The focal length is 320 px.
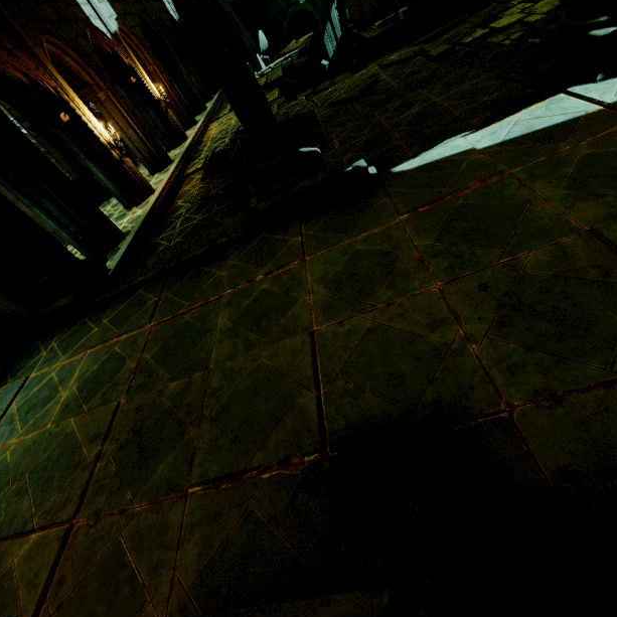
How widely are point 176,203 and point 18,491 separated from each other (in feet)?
29.0

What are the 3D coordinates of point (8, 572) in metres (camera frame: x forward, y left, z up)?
(2.53, 2.33, -2.05)

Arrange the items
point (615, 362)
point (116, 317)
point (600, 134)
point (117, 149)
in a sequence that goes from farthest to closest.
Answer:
point (117, 149), point (116, 317), point (600, 134), point (615, 362)

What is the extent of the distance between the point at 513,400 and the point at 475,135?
3392 millimetres

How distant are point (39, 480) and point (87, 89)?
509 inches

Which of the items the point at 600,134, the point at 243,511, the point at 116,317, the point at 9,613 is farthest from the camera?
the point at 116,317

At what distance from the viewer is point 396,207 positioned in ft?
11.6

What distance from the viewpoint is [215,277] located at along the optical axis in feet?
14.1

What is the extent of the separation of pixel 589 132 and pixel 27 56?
39.9 feet

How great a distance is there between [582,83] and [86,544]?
255 inches

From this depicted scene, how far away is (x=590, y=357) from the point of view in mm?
1801

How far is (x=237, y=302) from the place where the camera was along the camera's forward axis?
3.69m

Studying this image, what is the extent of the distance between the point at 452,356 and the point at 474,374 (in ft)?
0.61

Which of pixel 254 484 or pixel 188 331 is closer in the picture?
pixel 254 484

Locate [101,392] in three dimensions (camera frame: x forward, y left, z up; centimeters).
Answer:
(368, 235, -95)

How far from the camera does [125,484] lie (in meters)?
2.65

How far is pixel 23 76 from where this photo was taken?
27.3 feet

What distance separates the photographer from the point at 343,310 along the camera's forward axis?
2879mm

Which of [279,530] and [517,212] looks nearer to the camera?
[279,530]

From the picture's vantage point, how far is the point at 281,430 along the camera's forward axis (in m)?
2.31

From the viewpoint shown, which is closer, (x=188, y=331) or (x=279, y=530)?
(x=279, y=530)

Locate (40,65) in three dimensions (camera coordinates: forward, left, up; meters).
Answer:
(8.60, 7.05, 6.38)

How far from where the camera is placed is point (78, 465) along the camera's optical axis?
2992mm
